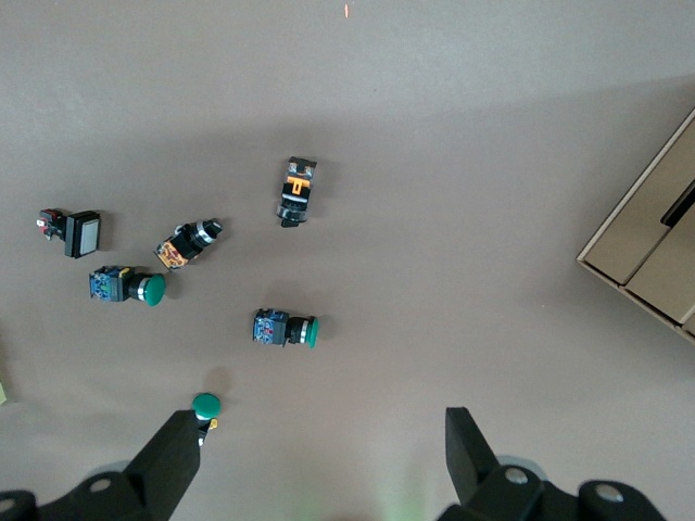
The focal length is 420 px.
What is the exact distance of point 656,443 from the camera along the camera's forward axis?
61.9 cm

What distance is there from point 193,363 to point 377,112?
40.2cm

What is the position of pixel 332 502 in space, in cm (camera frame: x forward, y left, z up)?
(66.3, 2.7, -38.1)

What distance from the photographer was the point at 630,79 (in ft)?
1.443

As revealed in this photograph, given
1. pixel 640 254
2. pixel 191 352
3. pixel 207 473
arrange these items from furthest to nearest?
pixel 207 473, pixel 191 352, pixel 640 254

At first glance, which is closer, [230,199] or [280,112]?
[280,112]

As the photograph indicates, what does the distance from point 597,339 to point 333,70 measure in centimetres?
47.5

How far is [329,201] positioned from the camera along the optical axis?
488mm

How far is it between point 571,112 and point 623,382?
1.251 ft

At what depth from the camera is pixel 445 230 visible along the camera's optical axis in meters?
0.500

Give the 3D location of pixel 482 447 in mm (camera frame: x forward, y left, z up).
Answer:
(119, -38, -53)

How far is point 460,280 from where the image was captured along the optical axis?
524 mm

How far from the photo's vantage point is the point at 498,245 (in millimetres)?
507

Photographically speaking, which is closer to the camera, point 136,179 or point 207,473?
point 136,179

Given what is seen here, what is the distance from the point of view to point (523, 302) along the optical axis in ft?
1.753

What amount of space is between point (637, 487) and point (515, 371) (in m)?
0.310

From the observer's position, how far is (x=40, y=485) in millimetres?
653

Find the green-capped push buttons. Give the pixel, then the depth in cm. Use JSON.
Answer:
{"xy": [285, 329], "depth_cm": 51.8}
